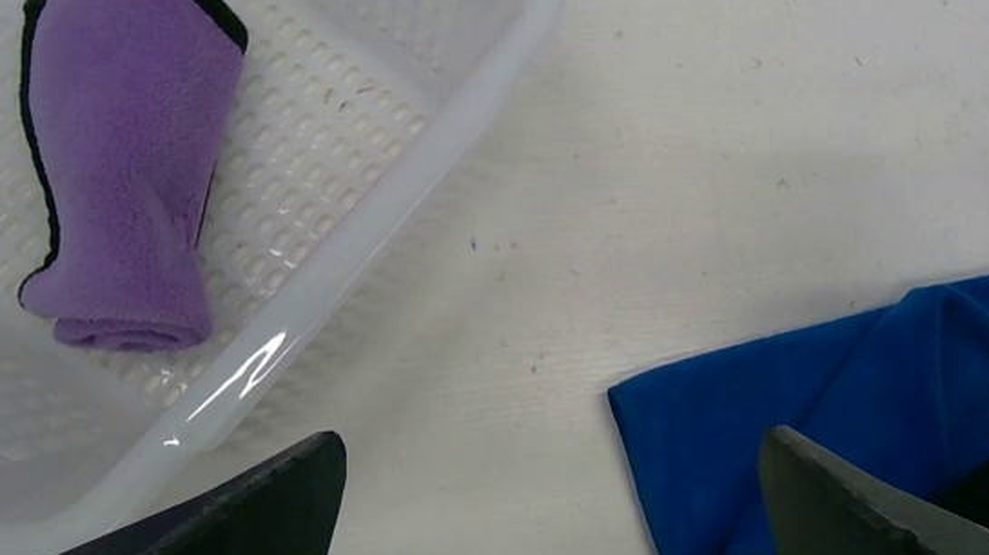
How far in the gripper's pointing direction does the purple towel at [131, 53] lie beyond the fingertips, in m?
0.158 m
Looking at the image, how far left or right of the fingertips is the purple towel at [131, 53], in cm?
15.5 cm left
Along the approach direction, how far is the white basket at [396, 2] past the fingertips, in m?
0.219 m
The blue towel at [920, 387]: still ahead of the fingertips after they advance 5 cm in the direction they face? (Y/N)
Y
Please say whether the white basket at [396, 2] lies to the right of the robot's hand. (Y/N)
N
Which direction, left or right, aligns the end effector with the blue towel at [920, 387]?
Right
